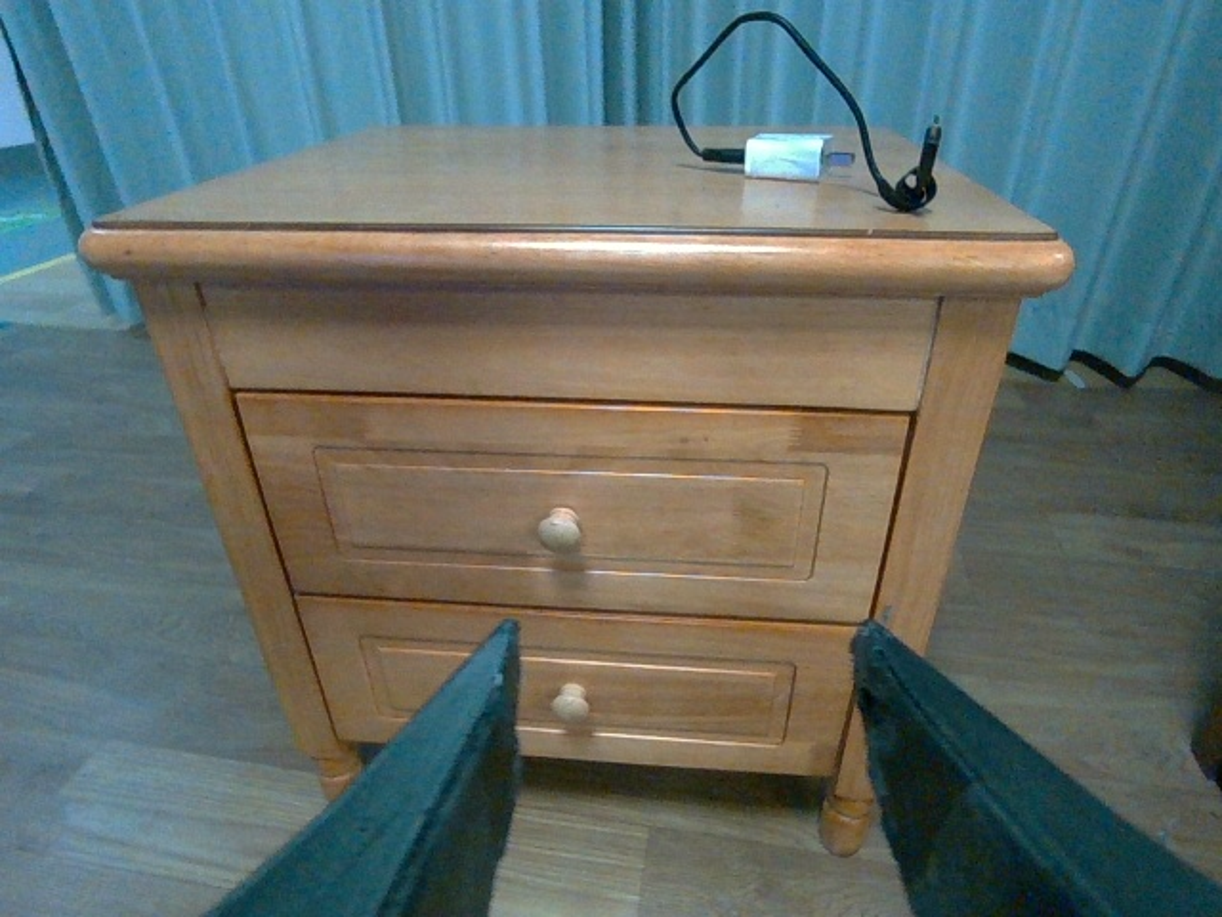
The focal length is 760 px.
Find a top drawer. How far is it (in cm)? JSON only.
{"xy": [787, 352], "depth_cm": 37.3}
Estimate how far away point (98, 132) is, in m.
1.388
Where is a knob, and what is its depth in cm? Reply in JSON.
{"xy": [562, 526], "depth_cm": 42.3}
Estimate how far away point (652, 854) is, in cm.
60.7
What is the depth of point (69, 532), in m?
0.994
